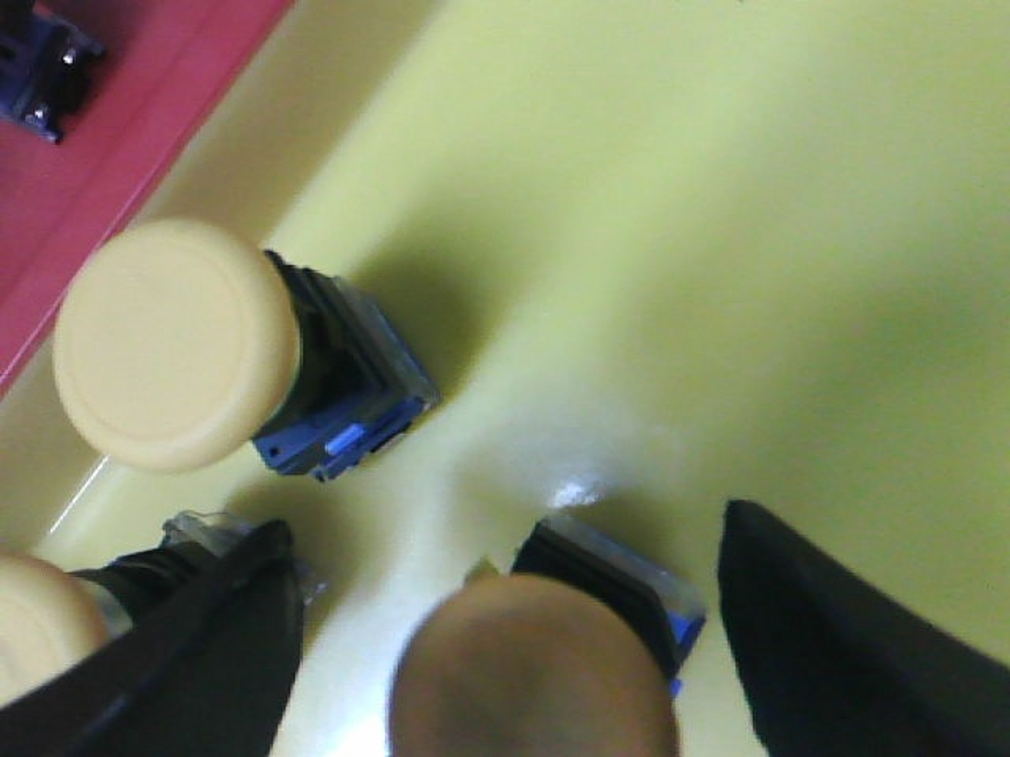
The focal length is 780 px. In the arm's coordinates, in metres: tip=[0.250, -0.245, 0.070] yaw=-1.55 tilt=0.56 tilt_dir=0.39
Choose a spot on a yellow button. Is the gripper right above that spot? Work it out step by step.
Yellow button: pixel (537, 671)
Where the gripper would land: (519, 573)
Offset right in the image: about 0.007 m
Offset up in the image: about -0.009 m
Image right, in the arm's axes = (cos(yaw), sin(yaw)) = (cos(-1.55), sin(-1.55)) = (0.021, -1.000)
Image up, in the arm's axes = (-sin(yaw), cos(yaw)) = (1.000, 0.021)
Move = offset right * image right + offset up * image up = 0.007 * (0.021, -1.000) + (-0.009) * (1.000, 0.021) = (-0.009, -0.007) m
Goal = tip + move = (0.250, -0.245) + (-0.009, -0.007) = (0.241, -0.252) m
Length of the move = sqrt((-0.009)^2 + (-0.007)^2) = 0.011 m
Lined up (within 0.02 m)? 0.011 < 0.02, so yes
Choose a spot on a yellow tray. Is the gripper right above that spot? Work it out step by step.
Yellow tray: pixel (758, 221)
Where the gripper would land: (519, 573)
Offset right in the image: about 0.043 m
Offset up in the image: about 0.070 m
Image right, in the arm's axes = (cos(yaw), sin(yaw)) = (cos(-1.55), sin(-1.55)) = (0.021, -1.000)
Image up, in the arm's axes = (-sin(yaw), cos(yaw)) = (1.000, 0.021)
Move = offset right * image right + offset up * image up = 0.043 * (0.021, -1.000) + 0.070 * (1.000, 0.021) = (0.071, -0.042) m
Goal = tip + move = (0.250, -0.245) + (0.071, -0.042) = (0.321, -0.287) m
Length of the move = sqrt(0.071^2 + (-0.042)^2) = 0.082 m
Lined up (within 0.02 m)? 0.082 >= 0.02, so no
